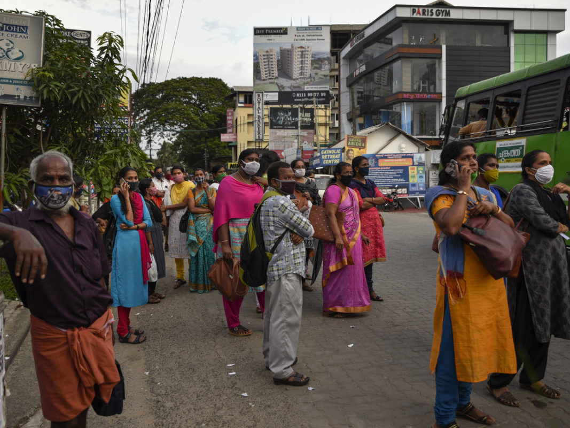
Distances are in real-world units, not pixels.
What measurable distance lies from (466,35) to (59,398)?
3899 cm

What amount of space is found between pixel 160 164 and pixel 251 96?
83.0ft

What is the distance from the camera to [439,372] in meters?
3.09

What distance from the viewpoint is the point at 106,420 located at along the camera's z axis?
11.4 ft

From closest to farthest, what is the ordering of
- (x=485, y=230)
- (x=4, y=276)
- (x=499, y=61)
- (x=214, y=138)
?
(x=485, y=230), (x=4, y=276), (x=499, y=61), (x=214, y=138)

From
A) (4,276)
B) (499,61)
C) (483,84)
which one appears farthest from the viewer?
(499,61)

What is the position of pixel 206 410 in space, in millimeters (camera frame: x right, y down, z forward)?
(-563, 1407, 3553)

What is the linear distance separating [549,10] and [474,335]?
40903 millimetres

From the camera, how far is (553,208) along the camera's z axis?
376 cm

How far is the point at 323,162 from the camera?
26.1 metres

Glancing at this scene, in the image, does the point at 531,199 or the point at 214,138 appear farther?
the point at 214,138

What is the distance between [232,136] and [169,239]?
38640mm

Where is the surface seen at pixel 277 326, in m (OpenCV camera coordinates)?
(-0.06, 0.89, 3.94)

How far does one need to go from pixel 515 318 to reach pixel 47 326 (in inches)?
124

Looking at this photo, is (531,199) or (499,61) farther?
(499,61)

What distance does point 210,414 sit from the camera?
3.49 metres

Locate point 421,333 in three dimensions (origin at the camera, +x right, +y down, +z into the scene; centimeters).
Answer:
(143, 125, 522)

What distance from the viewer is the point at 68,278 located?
236 cm

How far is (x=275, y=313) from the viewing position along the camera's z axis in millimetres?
3974

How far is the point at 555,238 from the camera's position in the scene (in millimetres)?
3686

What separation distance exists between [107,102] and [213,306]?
9.53ft

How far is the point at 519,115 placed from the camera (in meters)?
8.70

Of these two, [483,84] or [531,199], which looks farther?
[483,84]
